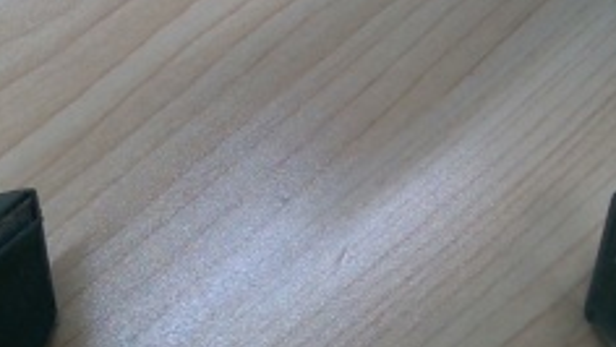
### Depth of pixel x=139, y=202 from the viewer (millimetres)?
104 millimetres

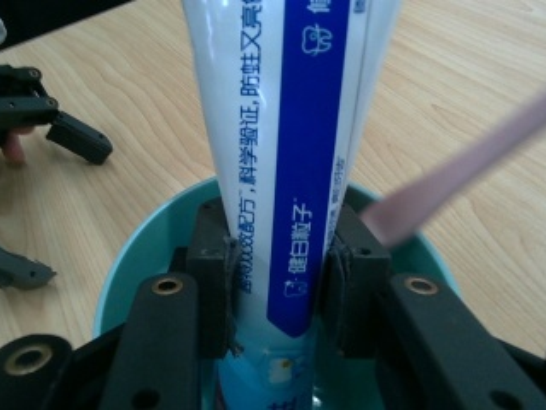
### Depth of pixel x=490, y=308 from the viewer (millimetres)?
192 millimetres

